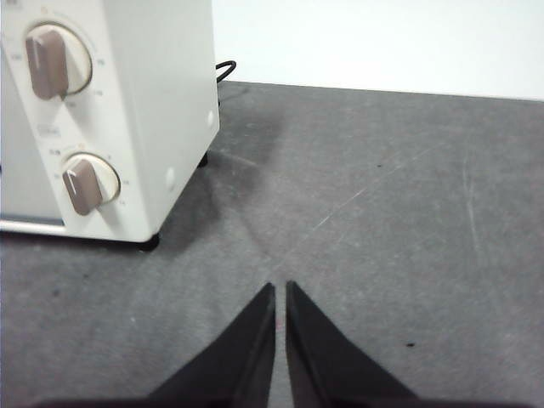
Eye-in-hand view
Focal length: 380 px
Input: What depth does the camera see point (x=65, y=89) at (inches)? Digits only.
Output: 8.4
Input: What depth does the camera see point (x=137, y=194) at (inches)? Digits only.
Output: 10.0
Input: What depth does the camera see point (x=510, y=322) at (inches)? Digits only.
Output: 10.2
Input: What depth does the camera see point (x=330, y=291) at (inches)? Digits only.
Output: 11.0
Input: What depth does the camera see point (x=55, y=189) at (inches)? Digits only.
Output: 10.2
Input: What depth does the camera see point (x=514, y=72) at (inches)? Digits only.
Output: 24.6
